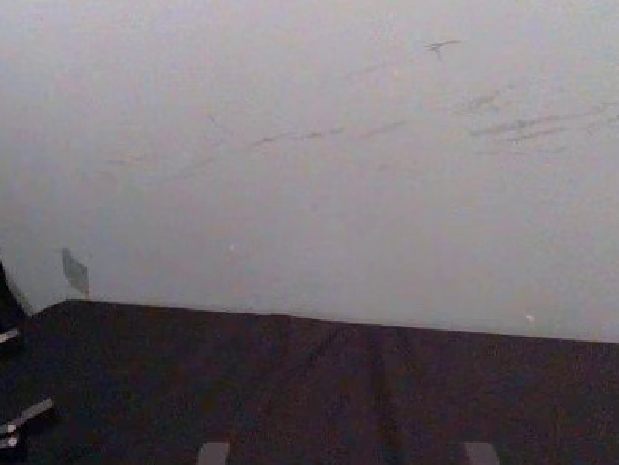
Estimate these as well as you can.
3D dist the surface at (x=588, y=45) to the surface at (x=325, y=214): 24.4 cm
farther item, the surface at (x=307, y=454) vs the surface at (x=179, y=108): The surface at (x=179, y=108)
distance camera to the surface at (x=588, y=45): 34.2 cm
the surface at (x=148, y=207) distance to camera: 66.9 cm
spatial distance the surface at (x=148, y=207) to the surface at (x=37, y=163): 18.5 cm
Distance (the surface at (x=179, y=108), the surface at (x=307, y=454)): 31.8 cm
